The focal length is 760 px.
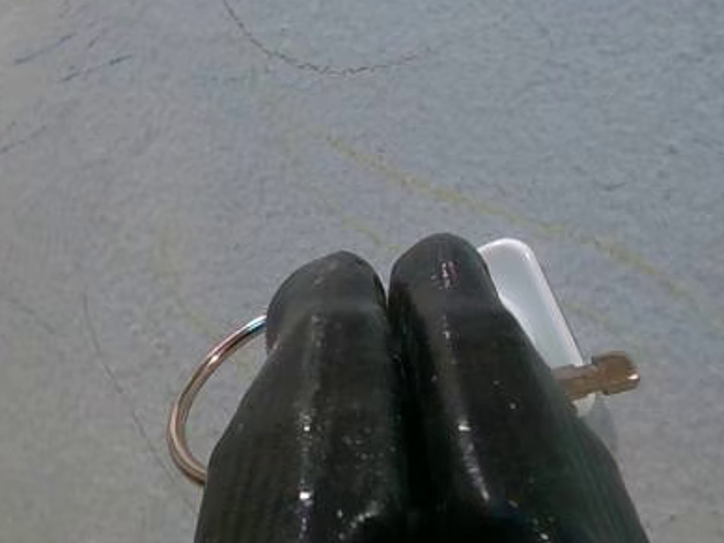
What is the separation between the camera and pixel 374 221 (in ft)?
0.594

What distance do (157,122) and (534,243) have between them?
0.115m

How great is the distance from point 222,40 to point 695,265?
132 mm

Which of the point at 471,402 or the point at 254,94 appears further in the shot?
the point at 254,94

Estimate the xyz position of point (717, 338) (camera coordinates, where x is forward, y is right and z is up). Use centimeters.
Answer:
(14.8, 6.7, -1.2)

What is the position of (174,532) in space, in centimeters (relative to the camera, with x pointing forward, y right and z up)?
(20.2, -5.0, -6.9)

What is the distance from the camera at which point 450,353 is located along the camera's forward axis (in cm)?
7.0

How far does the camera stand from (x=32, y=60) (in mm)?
241

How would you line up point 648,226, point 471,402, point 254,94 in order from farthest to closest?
point 254,94, point 648,226, point 471,402

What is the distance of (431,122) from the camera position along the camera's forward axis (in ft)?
0.577

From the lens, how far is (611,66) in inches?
6.25

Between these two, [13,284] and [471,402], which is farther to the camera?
[13,284]

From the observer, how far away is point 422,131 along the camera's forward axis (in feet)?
0.581

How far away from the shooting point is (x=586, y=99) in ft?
0.527

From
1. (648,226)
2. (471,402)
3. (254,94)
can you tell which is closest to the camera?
(471,402)

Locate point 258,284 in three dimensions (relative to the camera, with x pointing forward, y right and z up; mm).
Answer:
(195, -27, -3)

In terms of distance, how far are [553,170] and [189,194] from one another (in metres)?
0.099

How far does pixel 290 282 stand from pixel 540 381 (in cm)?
3.3

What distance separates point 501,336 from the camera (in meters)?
0.072

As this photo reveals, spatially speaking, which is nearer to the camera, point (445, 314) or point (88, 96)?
point (445, 314)

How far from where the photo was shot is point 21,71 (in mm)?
244

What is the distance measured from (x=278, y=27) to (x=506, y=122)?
69 mm

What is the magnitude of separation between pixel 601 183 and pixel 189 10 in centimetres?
12.5
